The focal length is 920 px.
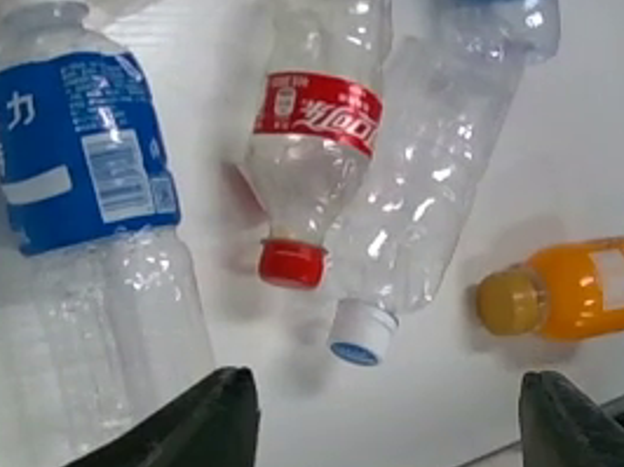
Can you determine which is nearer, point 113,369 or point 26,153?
point 26,153

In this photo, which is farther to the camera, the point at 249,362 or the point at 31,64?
the point at 249,362

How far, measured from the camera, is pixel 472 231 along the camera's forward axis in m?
0.569

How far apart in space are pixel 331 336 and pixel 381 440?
90mm

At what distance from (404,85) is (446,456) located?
0.219 m

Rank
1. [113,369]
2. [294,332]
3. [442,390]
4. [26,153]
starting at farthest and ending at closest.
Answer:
[442,390]
[294,332]
[113,369]
[26,153]

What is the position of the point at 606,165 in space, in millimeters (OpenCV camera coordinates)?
(220, -51, 671)

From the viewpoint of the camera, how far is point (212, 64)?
1.505ft

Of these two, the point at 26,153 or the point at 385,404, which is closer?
the point at 26,153

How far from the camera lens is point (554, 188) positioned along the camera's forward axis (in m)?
0.627

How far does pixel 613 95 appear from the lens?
685 millimetres

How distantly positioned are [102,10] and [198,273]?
0.410 feet

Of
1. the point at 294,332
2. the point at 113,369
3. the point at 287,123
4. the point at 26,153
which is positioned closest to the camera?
the point at 26,153

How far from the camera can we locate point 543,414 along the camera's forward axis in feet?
0.407

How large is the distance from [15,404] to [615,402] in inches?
17.59

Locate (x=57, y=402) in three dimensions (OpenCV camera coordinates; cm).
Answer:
(-10.6, 7.1, 39.6)

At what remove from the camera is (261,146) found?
0.437 metres

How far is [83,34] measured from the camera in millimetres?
371

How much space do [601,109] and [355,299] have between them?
1.035ft

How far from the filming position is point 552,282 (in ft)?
1.795

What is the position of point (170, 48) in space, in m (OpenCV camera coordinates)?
(-0.065, -0.086, 0.444)

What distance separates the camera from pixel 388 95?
1.670 feet

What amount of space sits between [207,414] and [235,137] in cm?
35.0
